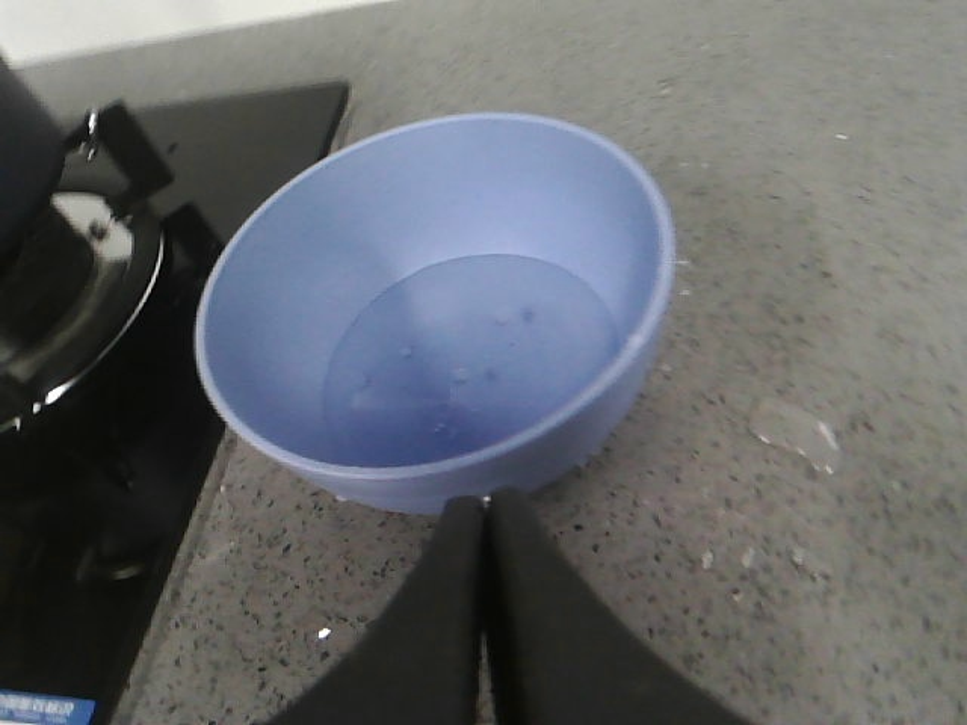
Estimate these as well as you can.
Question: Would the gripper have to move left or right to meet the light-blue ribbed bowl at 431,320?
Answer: left

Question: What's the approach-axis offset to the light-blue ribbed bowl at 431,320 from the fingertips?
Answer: 7 inches

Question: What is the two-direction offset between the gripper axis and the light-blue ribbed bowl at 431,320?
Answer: 1 inch to the left and 1 inch down

